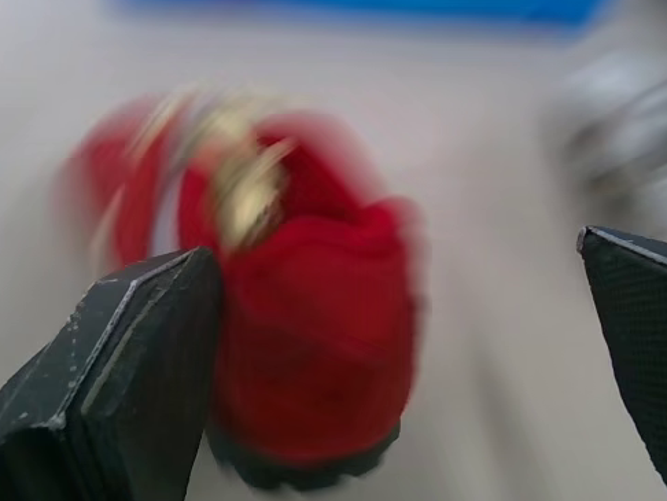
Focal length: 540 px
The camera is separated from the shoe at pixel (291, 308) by 100 mm.
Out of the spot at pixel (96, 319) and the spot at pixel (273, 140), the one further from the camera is the spot at pixel (273, 140).
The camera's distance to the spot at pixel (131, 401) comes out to 62 mm.
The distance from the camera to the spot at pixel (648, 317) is 77 mm.
